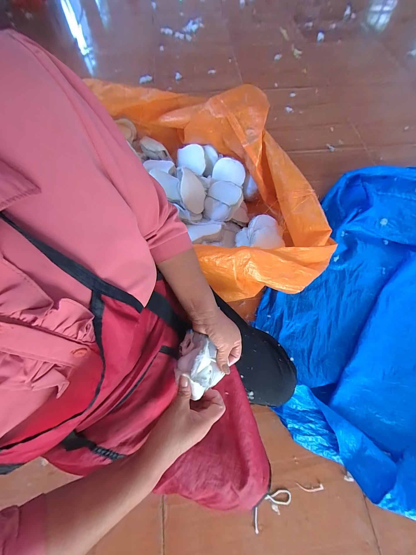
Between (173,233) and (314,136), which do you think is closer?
(173,233)

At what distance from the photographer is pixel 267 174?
2.625ft

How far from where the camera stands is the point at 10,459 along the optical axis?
0.658 feet

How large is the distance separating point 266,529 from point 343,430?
0.353m

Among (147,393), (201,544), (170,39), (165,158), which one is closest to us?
(147,393)

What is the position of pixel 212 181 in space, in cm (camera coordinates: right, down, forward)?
(1.8, -40.1, 90.0)

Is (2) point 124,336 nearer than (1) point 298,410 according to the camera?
Yes

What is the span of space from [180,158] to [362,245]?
917 mm

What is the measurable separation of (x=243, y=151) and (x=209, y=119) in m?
0.166

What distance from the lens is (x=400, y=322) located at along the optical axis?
841 mm

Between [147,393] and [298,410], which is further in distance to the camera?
[298,410]

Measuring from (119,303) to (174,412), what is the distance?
0.197 metres

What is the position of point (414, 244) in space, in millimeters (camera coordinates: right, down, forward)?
(931, -147, 975)

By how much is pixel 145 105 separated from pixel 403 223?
127.1 cm

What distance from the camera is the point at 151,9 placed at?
1.439 m

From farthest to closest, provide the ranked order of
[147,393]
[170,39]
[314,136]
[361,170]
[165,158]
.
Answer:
[170,39] → [314,136] → [361,170] → [165,158] → [147,393]

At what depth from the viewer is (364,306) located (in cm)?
87.3

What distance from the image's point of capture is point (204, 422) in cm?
32.9

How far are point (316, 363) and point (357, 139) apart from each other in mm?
1249

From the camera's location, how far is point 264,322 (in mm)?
841

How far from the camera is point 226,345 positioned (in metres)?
0.383

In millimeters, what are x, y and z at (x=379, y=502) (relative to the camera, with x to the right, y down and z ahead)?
(457, 598, 575)

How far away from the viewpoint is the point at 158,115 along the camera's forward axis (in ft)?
2.878
